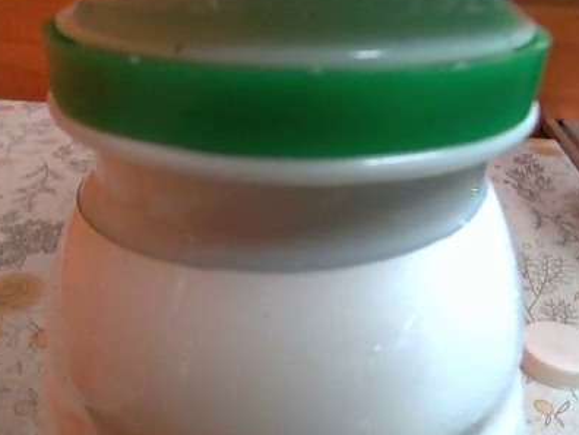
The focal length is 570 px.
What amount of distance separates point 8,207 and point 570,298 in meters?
0.390

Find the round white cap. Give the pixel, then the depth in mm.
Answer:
(560,353), 283 mm

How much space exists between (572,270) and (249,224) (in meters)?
0.369

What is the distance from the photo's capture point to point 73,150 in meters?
0.522

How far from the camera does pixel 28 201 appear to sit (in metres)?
0.428

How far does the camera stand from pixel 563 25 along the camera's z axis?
0.595m

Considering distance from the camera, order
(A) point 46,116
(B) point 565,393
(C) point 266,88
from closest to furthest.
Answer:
(C) point 266,88 < (B) point 565,393 < (A) point 46,116

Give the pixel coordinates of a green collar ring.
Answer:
(299, 91)

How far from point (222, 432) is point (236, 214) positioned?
20 millimetres

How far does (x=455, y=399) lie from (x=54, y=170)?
48.0 centimetres

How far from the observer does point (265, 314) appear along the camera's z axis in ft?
0.168

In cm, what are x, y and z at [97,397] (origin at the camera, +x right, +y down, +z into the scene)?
(-1.9, 1.7, 5.4)

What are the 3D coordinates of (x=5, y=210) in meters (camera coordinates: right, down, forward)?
(-0.212, -0.006, 0.415)

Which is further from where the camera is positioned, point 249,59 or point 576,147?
point 576,147

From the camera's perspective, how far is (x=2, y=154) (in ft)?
1.671

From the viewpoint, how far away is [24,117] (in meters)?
0.602

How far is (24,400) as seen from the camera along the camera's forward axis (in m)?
0.251

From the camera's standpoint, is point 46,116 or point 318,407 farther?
point 46,116

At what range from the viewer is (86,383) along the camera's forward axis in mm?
55
